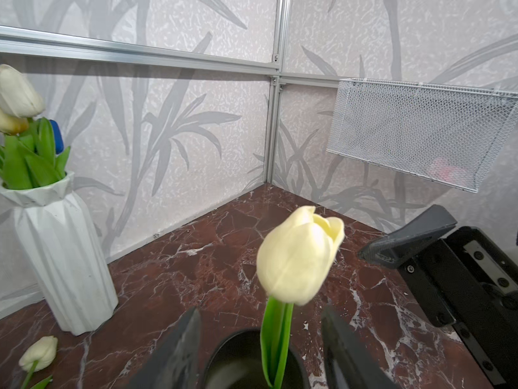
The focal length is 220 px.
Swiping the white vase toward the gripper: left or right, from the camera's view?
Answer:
Right.
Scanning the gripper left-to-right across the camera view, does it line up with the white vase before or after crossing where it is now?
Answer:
Before.
